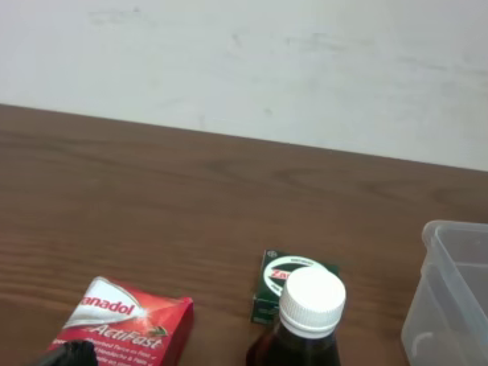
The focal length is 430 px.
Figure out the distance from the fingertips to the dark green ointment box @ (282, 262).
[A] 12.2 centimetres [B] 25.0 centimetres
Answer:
[B] 25.0 centimetres
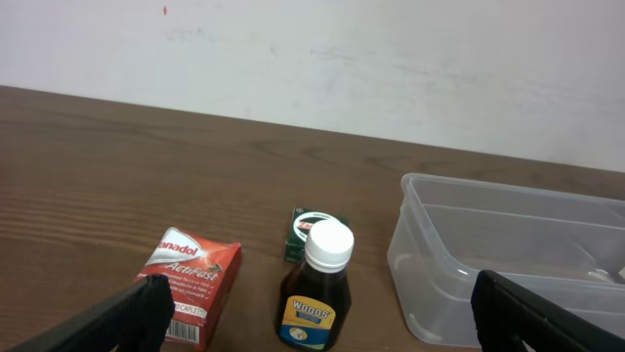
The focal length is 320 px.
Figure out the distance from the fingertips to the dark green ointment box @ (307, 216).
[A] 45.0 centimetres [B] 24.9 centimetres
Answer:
[B] 24.9 centimetres
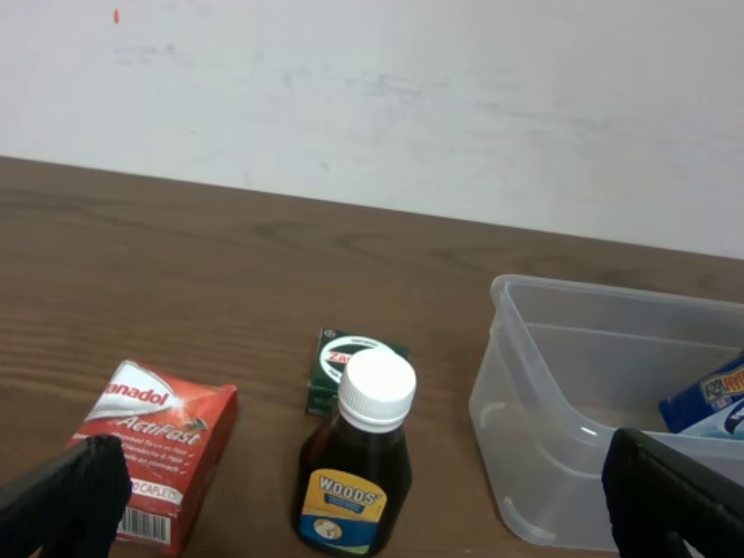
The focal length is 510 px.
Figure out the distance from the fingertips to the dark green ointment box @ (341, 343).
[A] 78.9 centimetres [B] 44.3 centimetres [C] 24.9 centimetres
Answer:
[C] 24.9 centimetres
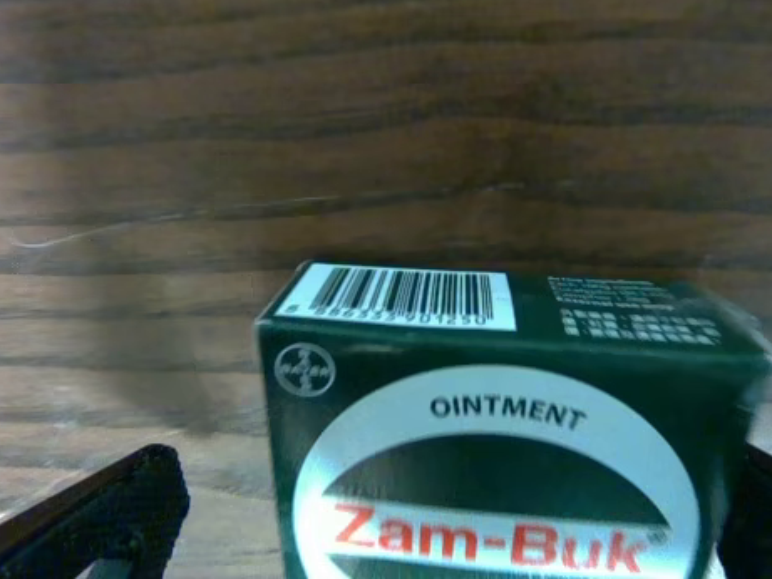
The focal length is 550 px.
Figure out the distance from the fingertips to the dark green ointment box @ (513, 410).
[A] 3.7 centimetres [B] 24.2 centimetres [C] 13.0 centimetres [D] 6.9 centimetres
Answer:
[A] 3.7 centimetres
